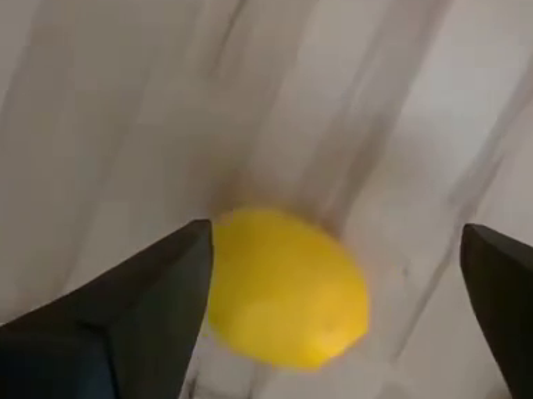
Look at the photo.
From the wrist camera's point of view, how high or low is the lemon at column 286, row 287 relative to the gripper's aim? Measured in the wrist cam image, the lemon at column 286, row 287's vertical distance from the end effector's aim line is 2.9 cm down.
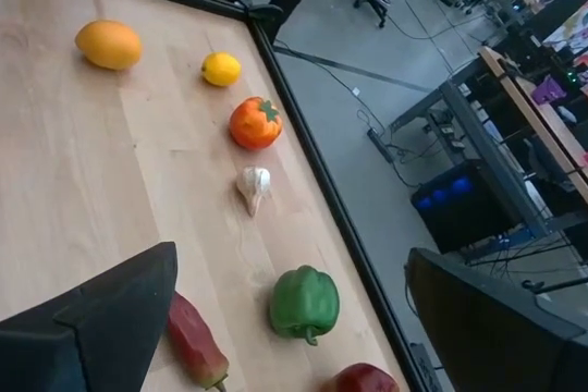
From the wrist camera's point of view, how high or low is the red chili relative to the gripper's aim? Measured in the wrist cam image, the red chili's vertical distance from the end effector's aim line is 19.2 cm down.
